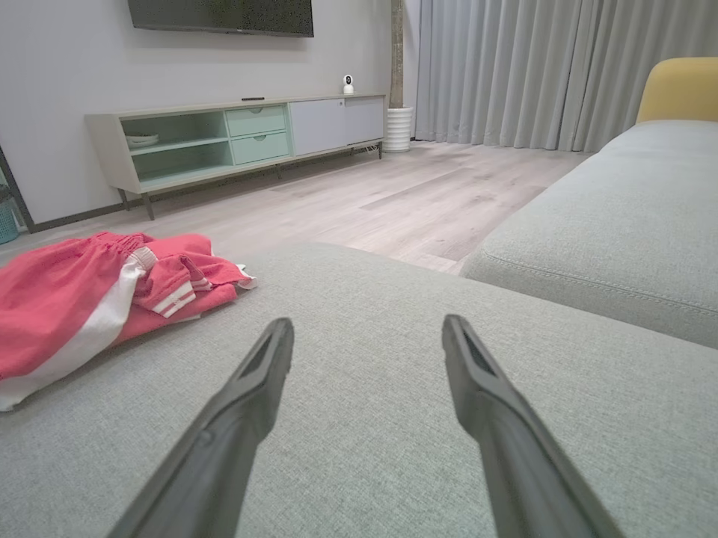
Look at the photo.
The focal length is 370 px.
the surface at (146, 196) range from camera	1873mm
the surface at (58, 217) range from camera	1896mm
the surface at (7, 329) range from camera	257mm
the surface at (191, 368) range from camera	277mm
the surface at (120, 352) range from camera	307mm
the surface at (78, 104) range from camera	1852mm
